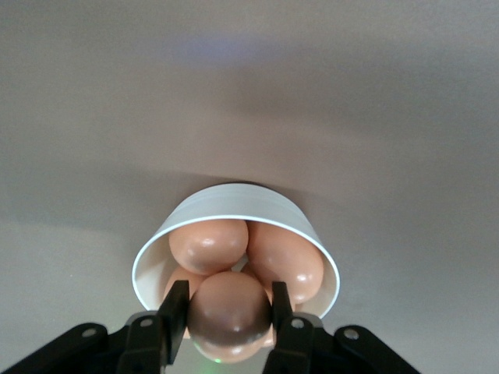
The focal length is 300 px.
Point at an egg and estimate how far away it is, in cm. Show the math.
Position in the image: (207, 247)
Edges: (172, 254), (247, 239)
Apparent size = √((247 - 172)² + (254 - 239)²) = 76 px
True size ≈ 4.2 cm
Depth = focal length × true size / apparent size = 300 × 4.2 / 76 = 16.6 cm
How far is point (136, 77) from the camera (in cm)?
14.6
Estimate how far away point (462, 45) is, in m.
0.136
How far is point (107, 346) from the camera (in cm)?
10.9
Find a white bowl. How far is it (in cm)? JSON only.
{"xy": [246, 202], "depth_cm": 15.6}
